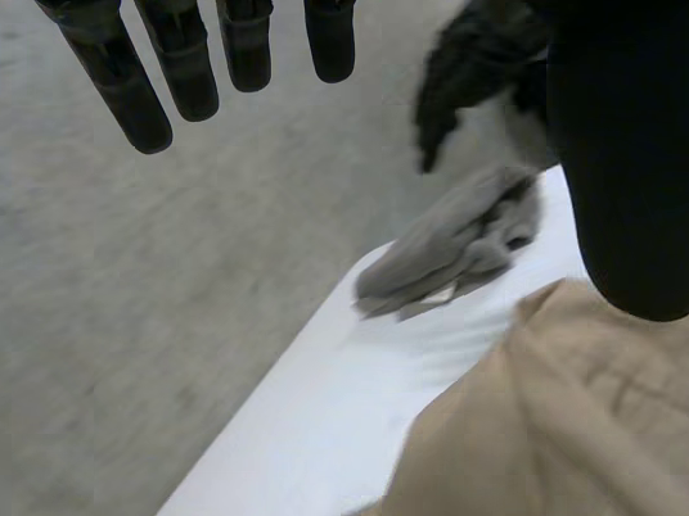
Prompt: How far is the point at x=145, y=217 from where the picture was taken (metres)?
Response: 0.726 m

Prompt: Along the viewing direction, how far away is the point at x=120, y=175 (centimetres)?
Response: 71.9 cm

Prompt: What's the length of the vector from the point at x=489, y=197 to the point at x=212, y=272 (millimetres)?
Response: 425 mm

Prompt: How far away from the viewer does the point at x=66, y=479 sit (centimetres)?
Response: 57.0 cm

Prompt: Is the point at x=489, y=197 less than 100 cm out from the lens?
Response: Yes

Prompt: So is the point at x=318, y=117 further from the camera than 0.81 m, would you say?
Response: Yes

